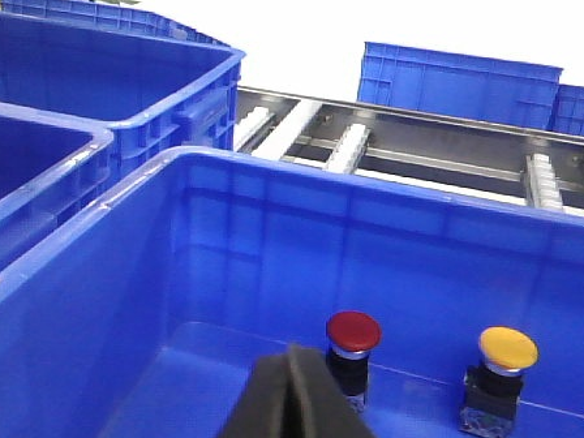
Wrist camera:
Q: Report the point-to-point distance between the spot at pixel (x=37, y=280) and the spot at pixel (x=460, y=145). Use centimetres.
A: 80.9 centimeters
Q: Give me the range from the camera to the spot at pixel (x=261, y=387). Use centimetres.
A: 9.8 centimeters
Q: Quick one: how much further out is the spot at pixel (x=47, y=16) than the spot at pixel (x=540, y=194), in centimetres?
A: 63.4 centimeters
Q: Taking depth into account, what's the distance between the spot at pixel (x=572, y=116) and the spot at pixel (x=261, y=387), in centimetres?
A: 146.7 centimeters
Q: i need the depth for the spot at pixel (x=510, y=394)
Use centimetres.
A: 43.2 centimeters
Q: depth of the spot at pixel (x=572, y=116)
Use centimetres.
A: 140.7 centimeters
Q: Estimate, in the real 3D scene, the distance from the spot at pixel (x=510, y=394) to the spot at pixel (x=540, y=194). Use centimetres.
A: 48.4 centimeters
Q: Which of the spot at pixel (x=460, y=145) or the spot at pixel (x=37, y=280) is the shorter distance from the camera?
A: The spot at pixel (x=37, y=280)
